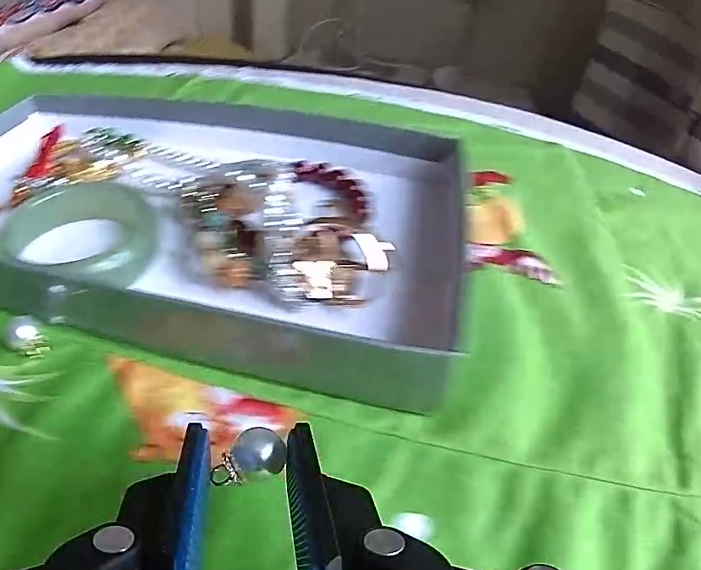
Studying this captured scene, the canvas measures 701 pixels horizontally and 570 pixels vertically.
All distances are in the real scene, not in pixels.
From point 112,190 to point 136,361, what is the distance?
0.10 m

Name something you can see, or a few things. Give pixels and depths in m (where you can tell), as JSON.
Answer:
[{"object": "small silver bead", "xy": [260, 454], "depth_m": 0.122}, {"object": "pale green bangle", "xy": [78, 234]}, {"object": "dark red bead string", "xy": [340, 187]}, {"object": "green printed cloth", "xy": [624, 433], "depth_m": 0.177}, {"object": "grey tray", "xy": [158, 318], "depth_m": 0.167}, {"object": "patterned pillow", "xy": [27, 18], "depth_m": 0.762}]

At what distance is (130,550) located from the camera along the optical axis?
6.7 cm

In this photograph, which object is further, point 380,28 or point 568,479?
point 380,28

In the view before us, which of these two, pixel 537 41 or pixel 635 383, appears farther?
pixel 537 41

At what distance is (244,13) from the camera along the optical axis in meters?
1.02

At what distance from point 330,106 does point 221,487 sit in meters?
0.32

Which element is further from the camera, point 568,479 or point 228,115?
point 228,115

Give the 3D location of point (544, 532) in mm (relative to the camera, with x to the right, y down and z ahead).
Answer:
(65, 75, 145)

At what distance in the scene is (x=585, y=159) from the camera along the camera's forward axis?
1.248 ft

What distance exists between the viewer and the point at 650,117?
669 millimetres

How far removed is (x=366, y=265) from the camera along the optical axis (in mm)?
224

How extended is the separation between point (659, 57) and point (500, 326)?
68.1 cm

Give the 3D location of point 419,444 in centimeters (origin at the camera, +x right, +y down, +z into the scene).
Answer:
(2.4, 5.2, 16.7)

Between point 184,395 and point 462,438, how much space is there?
0.314 feet

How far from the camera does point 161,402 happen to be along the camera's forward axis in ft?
0.54

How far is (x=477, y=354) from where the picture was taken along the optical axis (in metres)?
0.20

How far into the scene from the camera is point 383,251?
238 mm
